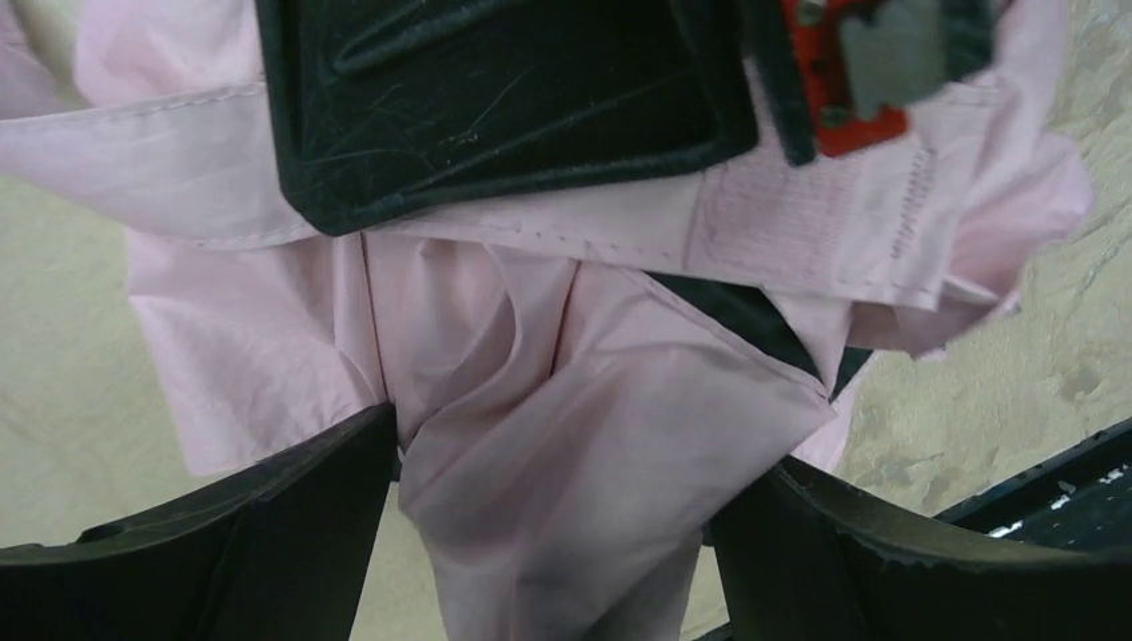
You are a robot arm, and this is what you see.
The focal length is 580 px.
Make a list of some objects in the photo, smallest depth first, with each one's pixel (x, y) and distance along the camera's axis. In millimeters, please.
- red plastic part: [817, 50]; 46 mm
- black plastic part: [382, 110]; 81 mm
- black plastic part: [1079, 498]; 203 mm

